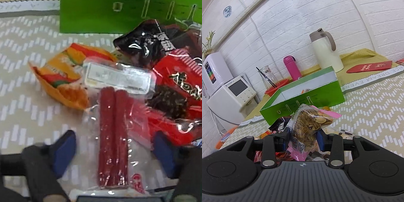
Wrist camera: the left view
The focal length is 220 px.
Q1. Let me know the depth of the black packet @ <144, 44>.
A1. 0.210 m from the camera.

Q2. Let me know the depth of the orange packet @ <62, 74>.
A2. 0.190 m from the camera.

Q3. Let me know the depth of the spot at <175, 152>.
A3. 0.100 m from the camera.

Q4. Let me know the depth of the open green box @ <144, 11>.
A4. 0.268 m from the camera.

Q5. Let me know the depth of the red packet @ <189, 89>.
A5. 0.172 m from the camera.

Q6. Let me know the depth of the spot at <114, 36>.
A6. 0.283 m from the camera.

